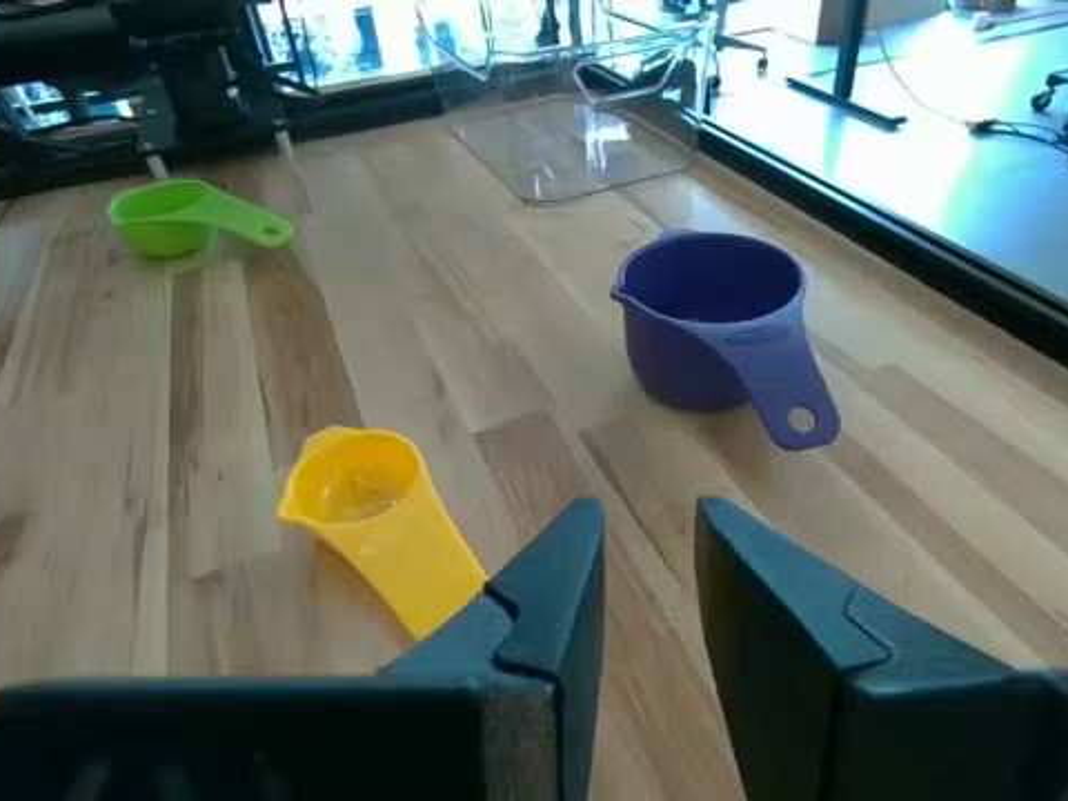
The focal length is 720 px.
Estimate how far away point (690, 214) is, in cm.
50.4
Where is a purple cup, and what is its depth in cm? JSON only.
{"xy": [710, 290], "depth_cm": 36.6}
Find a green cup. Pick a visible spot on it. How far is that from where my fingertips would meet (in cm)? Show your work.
Where the fingertips would meet: at (658, 524), depth ≈ 10.9 cm
Green cup: at (165, 214), depth ≈ 50.3 cm
Ahead = object depth - fingertip depth = 50.3 - 10.9 = 39.4 cm
Right of the fingertips ≈ -30.8 cm
Down from the fingertips ≈ -15.0 cm
Straight-line distance = √(ahead² + right² + down²) = √(39.4² + (-30.8)² + (-15.0)²) = 52.2 cm
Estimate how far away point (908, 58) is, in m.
3.44
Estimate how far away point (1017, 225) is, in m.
2.21
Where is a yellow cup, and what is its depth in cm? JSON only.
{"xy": [359, 492], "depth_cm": 30.0}
